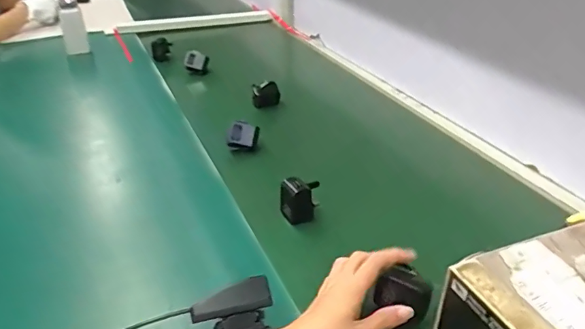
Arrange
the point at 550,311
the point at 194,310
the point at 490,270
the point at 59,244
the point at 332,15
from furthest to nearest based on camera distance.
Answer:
the point at 59,244, the point at 332,15, the point at 194,310, the point at 490,270, the point at 550,311

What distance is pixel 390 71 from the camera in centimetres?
144.8

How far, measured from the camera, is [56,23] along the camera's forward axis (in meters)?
1.310

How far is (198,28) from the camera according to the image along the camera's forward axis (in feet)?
4.627

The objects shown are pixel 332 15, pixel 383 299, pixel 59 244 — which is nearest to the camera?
pixel 383 299

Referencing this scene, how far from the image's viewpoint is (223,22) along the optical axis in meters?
1.409

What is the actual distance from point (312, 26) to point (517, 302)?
1160 mm

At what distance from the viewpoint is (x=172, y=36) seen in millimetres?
1419

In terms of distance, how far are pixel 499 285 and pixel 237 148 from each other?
577 millimetres

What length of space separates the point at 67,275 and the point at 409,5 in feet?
4.570

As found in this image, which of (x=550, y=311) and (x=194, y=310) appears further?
(x=194, y=310)

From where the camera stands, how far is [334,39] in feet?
4.373

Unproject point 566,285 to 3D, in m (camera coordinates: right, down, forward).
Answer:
(0.123, 0.054, 0.215)

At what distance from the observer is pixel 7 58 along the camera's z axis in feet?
4.365

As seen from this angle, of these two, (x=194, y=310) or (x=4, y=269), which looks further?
(x=4, y=269)

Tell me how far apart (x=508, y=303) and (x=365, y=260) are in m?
0.226

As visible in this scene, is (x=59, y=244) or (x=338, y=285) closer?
(x=338, y=285)

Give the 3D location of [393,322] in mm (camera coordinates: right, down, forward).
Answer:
(90, 140, 424)

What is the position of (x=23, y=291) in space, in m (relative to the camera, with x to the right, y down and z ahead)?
(-0.910, 0.429, 1.617)

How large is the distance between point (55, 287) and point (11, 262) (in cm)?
16.3

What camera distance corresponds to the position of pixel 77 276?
63.89 inches

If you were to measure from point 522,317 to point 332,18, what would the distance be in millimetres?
1169

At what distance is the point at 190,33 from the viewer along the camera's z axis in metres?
1.416
